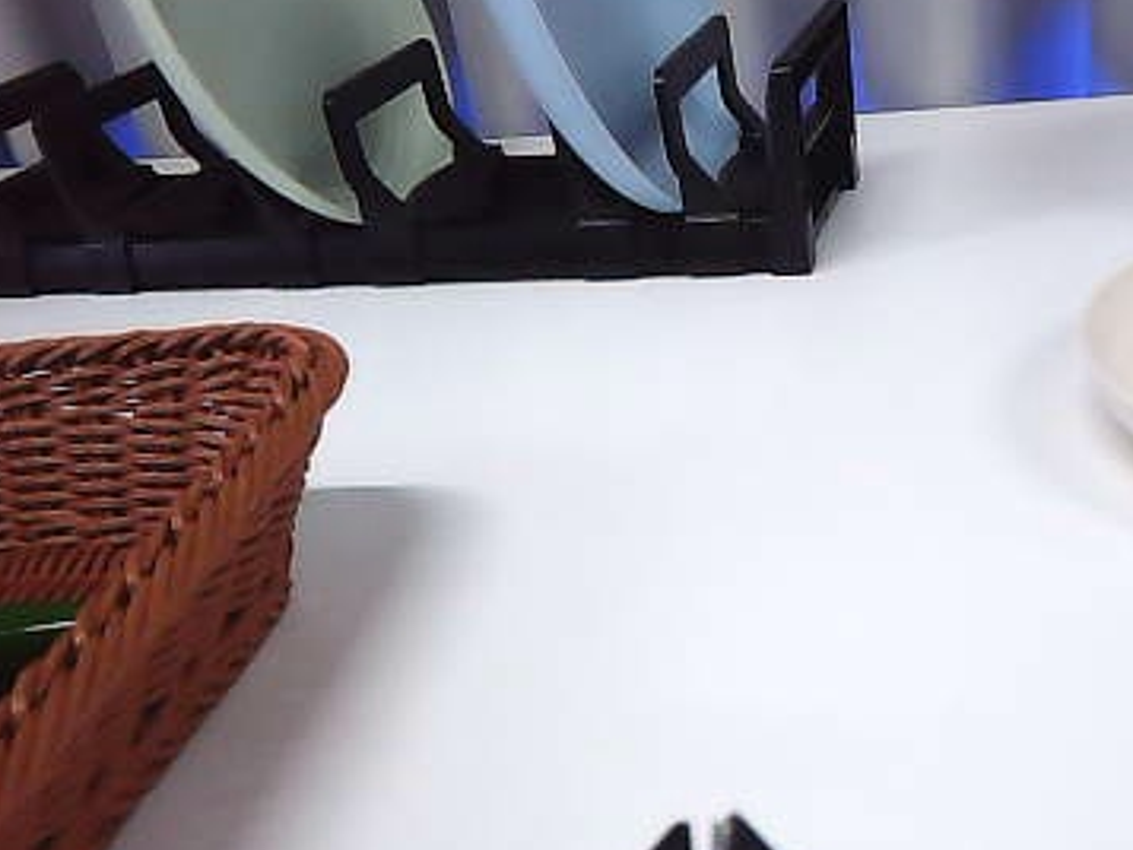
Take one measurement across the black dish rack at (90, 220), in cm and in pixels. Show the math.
Physical size ≈ 9.5 cm
Edge pixels: (380, 60), (398, 285)
Size in the image = √((398 − 380)² + (285 − 60)²) = 226 px
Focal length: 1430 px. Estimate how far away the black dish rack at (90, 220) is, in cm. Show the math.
Distance from the camera = focal length × physical size / size in the image = 1430 × 9.5 / 226 = 60.1 cm
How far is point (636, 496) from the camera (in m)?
0.427
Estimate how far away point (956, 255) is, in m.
0.563
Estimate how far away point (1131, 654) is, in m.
0.329
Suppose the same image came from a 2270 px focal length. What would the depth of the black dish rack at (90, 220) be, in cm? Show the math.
Distance from the camera = focal length × physical size / size in the image = 2270 × 9.5 / 226 = 95.4 cm
